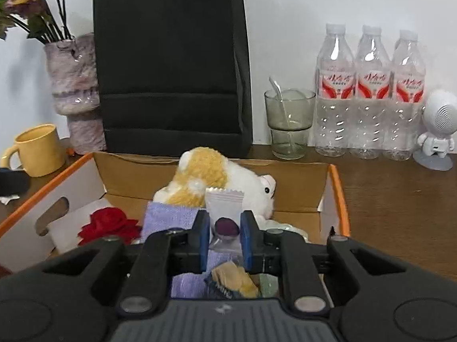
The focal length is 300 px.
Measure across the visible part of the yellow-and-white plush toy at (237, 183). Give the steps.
True size ~ 11.3 cm
Edges: (175, 173), (274, 190)
Apparent size = sqrt((274 - 175)**2 + (190 - 173)**2) = 100 px
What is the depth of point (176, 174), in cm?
32.1
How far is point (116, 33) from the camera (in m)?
0.44
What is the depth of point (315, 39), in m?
0.47
